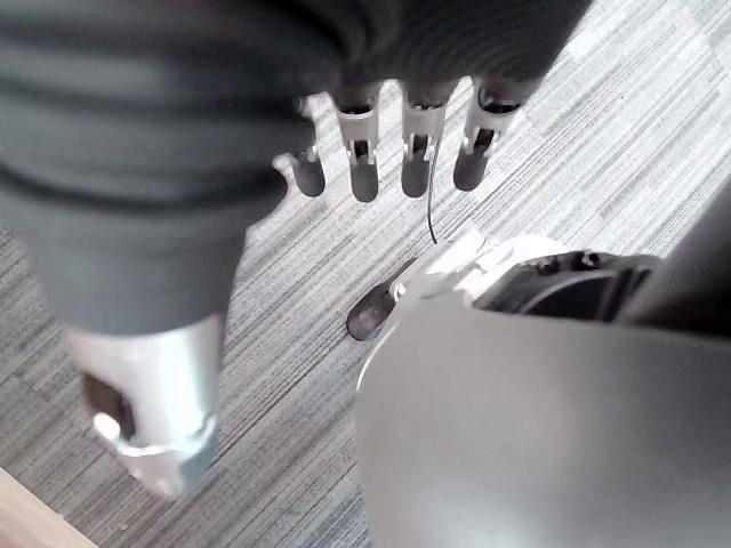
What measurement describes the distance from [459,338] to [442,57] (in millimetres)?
106

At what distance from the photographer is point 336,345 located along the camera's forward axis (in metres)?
0.55

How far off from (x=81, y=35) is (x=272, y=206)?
3.0 centimetres

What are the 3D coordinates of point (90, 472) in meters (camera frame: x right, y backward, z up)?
(-0.351, -0.495, -0.246)

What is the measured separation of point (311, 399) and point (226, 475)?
6.28 inches

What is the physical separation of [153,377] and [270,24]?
59 millimetres

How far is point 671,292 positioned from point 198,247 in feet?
0.38

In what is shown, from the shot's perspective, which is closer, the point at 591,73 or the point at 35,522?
the point at 35,522

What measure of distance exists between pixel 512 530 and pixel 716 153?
933mm

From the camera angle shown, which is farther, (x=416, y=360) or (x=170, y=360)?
(x=416, y=360)

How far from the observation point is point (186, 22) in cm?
3.8

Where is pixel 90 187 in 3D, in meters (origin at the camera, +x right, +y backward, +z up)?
(-0.033, -0.046, 0.013)

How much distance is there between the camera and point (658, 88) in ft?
2.14

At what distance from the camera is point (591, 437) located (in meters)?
0.09

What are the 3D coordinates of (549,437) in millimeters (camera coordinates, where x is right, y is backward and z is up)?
(57, -102, -41)

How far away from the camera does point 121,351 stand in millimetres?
61

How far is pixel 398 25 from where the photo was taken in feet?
0.20

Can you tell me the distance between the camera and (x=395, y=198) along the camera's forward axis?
1.870 feet

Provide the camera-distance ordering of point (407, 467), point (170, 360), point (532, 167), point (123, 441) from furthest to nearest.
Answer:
point (532, 167), point (407, 467), point (123, 441), point (170, 360)

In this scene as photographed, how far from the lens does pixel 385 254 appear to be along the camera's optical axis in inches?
22.31

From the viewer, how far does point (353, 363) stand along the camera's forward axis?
558mm

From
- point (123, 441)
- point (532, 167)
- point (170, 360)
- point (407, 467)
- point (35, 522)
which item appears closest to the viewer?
point (170, 360)

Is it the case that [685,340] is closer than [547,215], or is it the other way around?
[685,340]
